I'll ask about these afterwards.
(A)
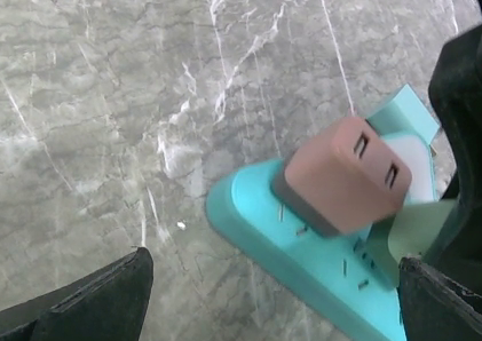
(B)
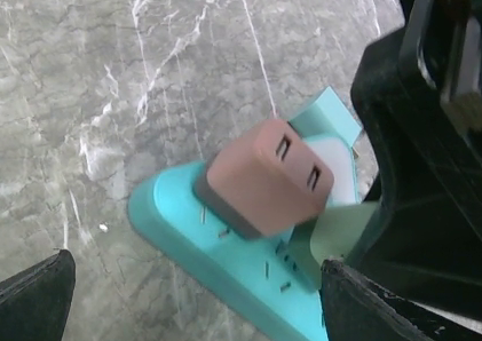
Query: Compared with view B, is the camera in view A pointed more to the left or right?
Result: left
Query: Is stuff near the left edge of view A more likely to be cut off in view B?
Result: yes
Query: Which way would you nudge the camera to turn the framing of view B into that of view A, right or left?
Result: left
